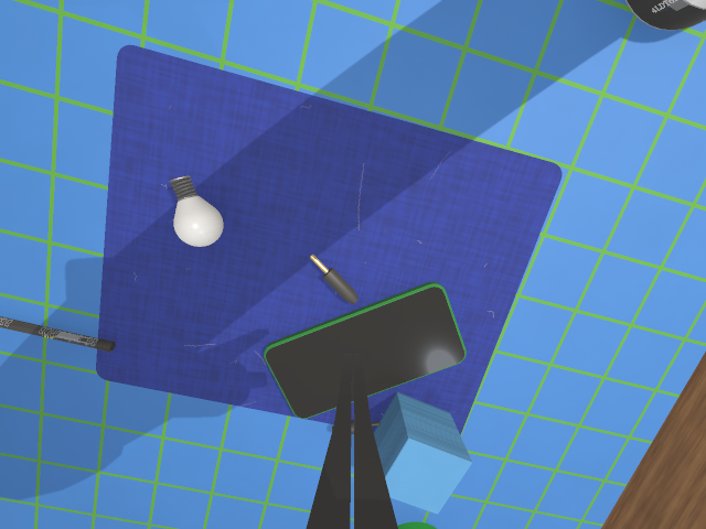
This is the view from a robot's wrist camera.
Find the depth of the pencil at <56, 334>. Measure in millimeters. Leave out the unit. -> 253
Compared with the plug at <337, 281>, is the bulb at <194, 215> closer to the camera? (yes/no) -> yes
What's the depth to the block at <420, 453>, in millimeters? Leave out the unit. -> 234
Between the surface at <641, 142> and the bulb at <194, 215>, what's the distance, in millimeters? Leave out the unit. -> 320
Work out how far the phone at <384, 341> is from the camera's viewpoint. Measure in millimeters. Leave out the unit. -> 260
